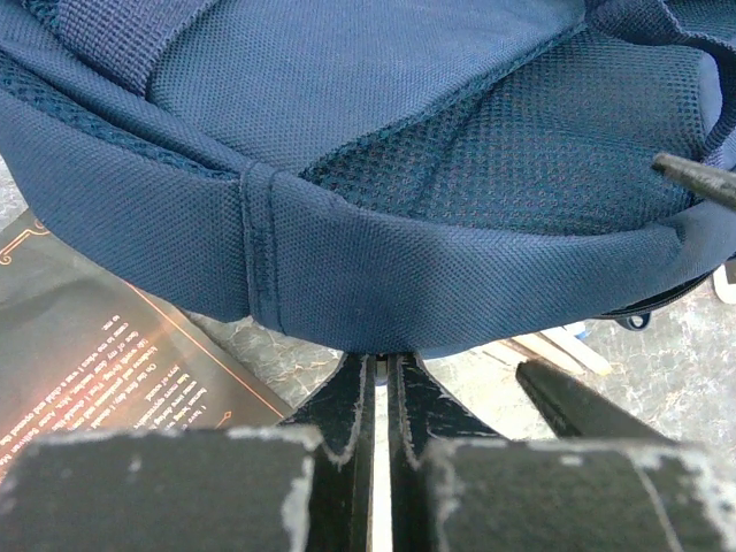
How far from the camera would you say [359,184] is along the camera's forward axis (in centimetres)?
11.4

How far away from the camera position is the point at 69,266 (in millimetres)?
273

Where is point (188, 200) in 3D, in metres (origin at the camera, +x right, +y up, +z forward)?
(-0.035, 0.015, 0.098)

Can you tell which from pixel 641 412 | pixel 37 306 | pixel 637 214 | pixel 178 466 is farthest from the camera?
pixel 641 412

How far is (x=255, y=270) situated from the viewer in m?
0.106

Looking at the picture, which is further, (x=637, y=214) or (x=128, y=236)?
(x=637, y=214)

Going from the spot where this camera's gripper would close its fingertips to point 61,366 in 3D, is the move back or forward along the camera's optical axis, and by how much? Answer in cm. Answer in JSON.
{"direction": "forward", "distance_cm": 11.6}

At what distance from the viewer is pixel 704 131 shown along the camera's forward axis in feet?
0.482

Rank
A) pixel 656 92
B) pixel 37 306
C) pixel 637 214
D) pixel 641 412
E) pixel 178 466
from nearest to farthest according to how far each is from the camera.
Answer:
pixel 178 466
pixel 637 214
pixel 656 92
pixel 37 306
pixel 641 412

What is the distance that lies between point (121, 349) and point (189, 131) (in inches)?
8.25

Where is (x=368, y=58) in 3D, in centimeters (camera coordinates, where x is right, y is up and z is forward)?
(0.0, 5.4, 12.2)

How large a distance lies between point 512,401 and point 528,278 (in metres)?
0.289

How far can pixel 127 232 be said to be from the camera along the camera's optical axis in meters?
0.106

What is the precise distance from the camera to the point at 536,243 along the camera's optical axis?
0.336ft

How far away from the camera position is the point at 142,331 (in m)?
0.280

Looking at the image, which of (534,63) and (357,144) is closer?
(357,144)

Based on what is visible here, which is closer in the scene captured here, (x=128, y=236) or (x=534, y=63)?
(x=128, y=236)

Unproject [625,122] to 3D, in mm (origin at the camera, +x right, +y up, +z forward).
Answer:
(79, 47, 148)

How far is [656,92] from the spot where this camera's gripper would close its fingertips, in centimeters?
11.6

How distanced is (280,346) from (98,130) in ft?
0.754

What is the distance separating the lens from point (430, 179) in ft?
0.402

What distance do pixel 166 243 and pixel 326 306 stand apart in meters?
0.036

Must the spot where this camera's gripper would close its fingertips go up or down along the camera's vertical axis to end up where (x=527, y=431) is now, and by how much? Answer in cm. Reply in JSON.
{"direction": "down", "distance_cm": 9.9}

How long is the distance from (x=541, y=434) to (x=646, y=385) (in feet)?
0.398

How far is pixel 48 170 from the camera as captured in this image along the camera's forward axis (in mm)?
104

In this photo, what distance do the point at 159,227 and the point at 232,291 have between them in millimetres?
20

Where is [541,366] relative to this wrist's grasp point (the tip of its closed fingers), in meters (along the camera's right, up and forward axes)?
(0.052, -0.011, 0.011)
